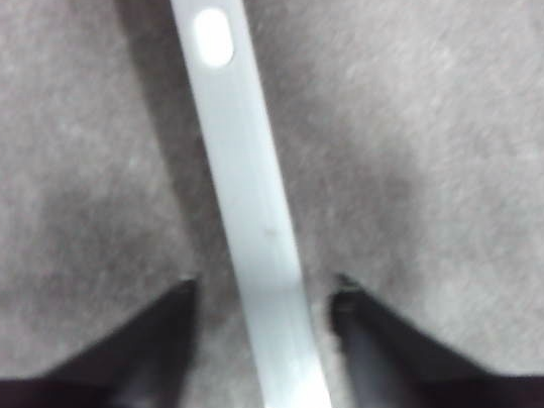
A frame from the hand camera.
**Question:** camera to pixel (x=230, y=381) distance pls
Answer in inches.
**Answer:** 5.5 inches.

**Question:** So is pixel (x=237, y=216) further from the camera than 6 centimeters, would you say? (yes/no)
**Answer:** Yes.

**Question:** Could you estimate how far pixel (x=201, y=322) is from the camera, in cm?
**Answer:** 14.1 centimeters.

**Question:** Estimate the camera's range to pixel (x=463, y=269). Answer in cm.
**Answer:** 14.8 centimeters.

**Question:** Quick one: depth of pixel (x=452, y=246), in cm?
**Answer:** 14.8 centimeters.

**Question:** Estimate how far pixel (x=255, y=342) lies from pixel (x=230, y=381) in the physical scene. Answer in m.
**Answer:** 0.021 meters.

